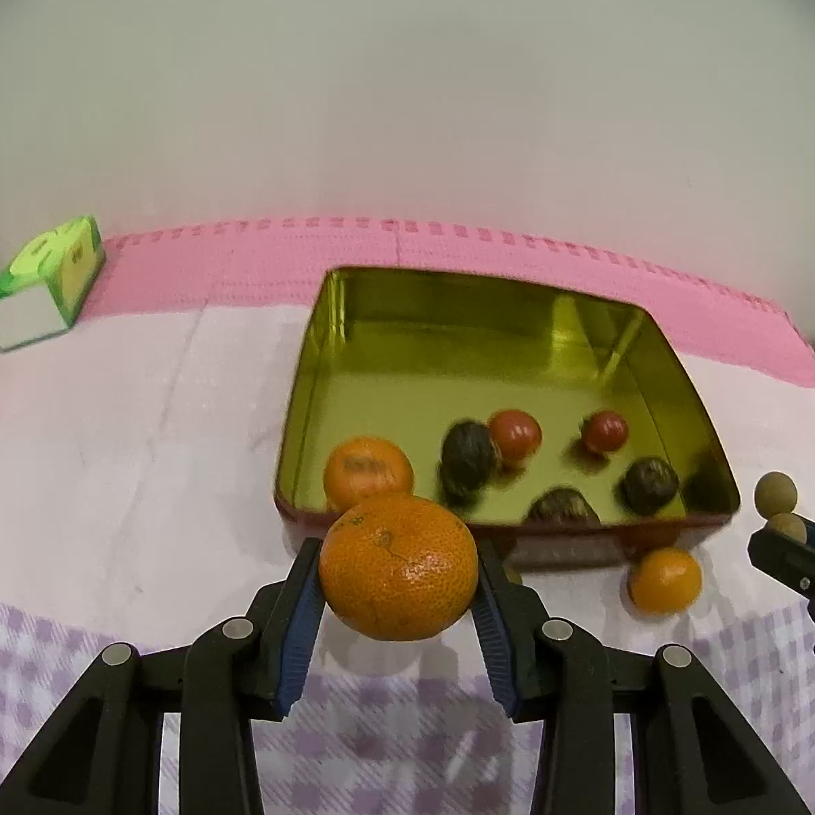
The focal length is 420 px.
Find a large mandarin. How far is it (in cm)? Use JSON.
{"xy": [397, 566], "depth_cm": 9.2}
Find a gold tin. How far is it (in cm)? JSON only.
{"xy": [691, 395], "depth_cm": 21.1}
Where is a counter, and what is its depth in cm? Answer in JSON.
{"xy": [55, 470], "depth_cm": 20.1}
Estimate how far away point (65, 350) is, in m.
0.264
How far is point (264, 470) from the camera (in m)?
0.215
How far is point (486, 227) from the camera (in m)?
0.397
